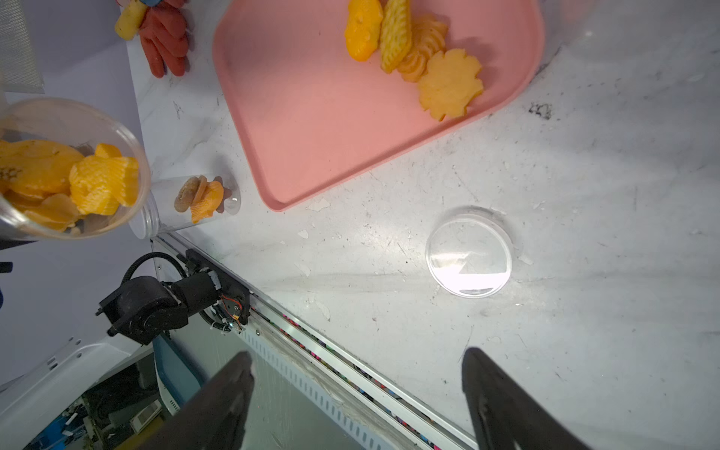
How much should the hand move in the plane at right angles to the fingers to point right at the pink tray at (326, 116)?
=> 3.2 cm to the left, 6.1 cm up.
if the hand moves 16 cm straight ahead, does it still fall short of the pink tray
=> Yes.
